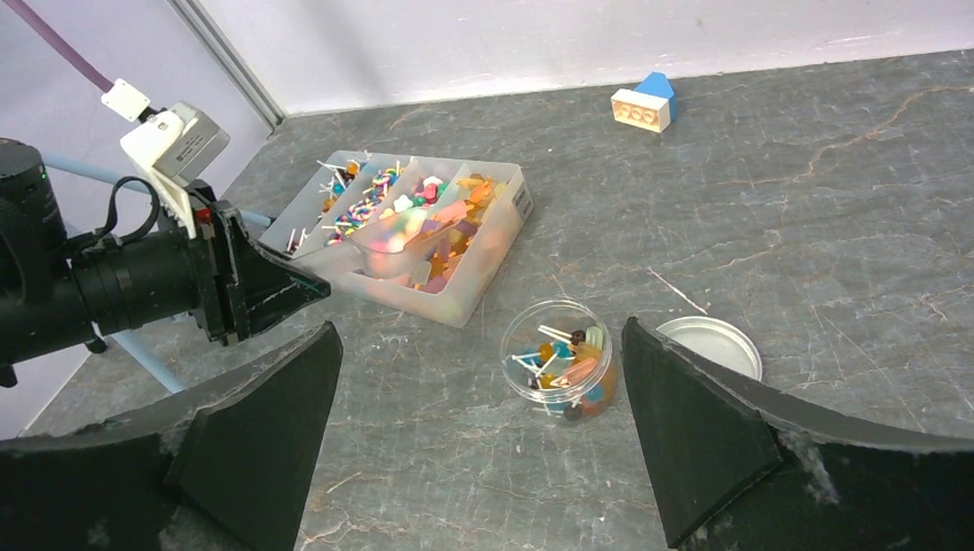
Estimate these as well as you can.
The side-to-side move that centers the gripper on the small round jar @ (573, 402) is 6.8 cm right.
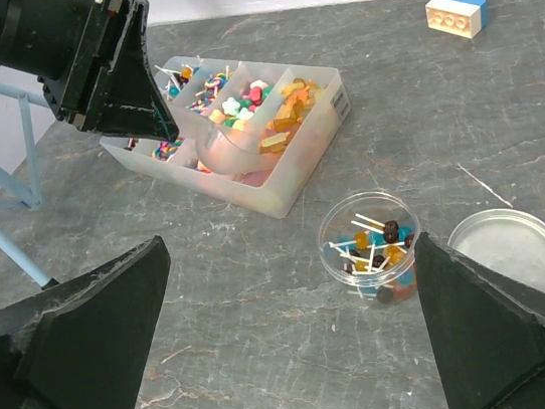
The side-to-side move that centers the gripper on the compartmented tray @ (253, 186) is 4.1 cm left.
